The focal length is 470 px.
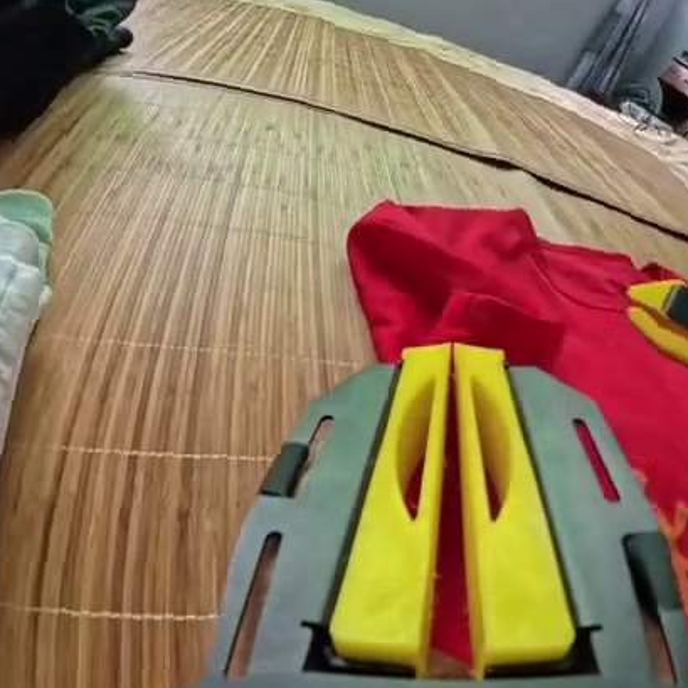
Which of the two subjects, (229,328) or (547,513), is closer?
(547,513)

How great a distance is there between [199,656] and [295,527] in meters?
0.110

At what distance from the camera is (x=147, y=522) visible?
0.173 metres

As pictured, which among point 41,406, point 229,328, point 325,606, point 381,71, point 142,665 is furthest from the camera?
point 381,71

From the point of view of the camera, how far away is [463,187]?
47.1 cm

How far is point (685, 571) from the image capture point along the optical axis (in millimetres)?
206

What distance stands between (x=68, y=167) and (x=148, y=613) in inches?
12.40

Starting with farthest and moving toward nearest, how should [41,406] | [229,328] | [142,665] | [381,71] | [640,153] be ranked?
[640,153], [381,71], [229,328], [41,406], [142,665]

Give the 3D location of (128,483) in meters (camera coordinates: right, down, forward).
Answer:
(-0.090, 0.055, 0.182)

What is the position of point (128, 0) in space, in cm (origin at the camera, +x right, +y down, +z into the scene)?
(-23.9, -34.3, 39.6)

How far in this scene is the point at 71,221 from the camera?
0.282 metres

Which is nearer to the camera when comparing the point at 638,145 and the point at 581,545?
the point at 581,545

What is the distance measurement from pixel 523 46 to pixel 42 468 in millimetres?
2316

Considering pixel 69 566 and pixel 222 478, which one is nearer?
pixel 69 566

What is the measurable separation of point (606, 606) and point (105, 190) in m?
0.363

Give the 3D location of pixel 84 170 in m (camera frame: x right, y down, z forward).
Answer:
(-0.199, -0.127, 0.324)

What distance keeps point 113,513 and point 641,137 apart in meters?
1.643

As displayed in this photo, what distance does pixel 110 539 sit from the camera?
6.46 inches

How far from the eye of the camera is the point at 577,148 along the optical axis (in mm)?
779

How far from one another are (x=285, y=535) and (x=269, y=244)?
0.847 ft

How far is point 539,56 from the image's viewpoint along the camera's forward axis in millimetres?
1825

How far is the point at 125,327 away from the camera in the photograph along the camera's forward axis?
23.7 centimetres

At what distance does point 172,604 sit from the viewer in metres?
0.154
